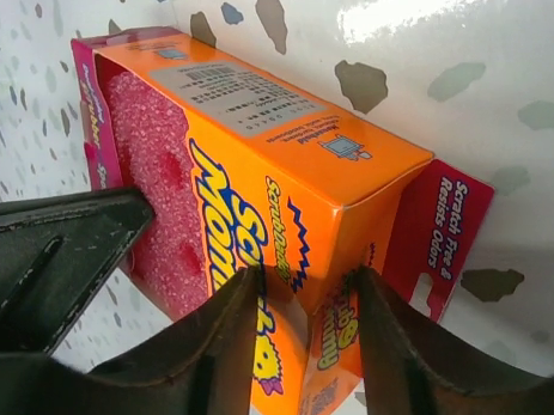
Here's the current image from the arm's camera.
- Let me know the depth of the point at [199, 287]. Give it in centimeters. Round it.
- The z-distance from the camera to the point at [199, 287] is 18 cm.
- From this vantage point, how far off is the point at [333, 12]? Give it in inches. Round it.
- In camera coordinates, the point at [333, 12] has a depth of 5 in.
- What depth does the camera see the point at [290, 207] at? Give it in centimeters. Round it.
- The point at [290, 207] is at a depth of 12 cm.
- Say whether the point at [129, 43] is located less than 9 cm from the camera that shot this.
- No.
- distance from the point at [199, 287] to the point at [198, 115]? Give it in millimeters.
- The point at [199, 287] and the point at [198, 115] are 71 mm apart.
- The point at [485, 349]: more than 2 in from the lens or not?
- Yes.
